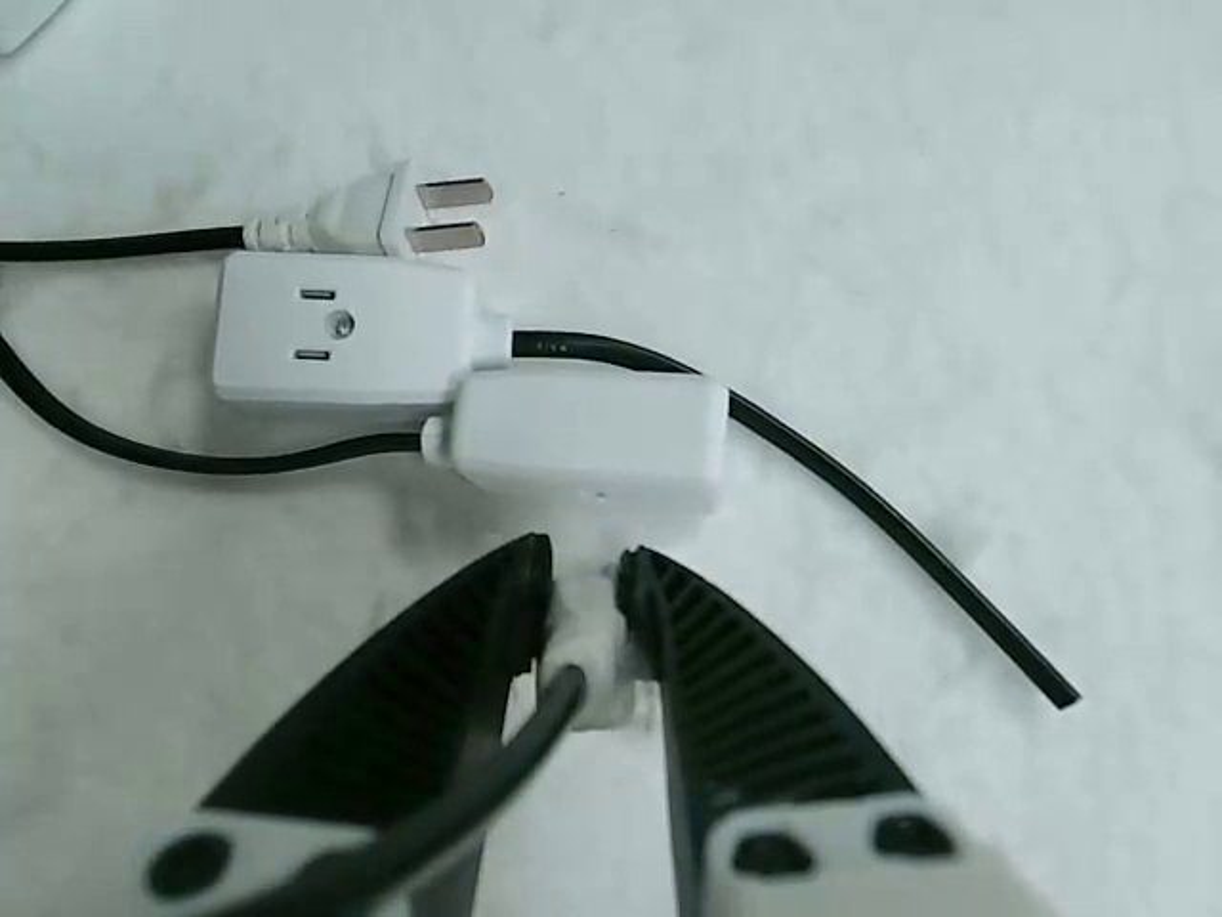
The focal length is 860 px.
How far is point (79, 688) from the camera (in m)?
0.168
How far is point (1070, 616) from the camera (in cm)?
16.9
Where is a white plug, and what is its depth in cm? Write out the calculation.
Pixel: (545, 430)
Opposite edges: (427, 421), (724, 444)
Size in pixels = √((724 − 427)² + (444 − 421)²) = 298 px
Actual size ≈ 5.6 cm
Depth = focal length × actual size / size in pixels = 860 × 5.6 / 298 = 16.2 cm
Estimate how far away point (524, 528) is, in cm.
17.4
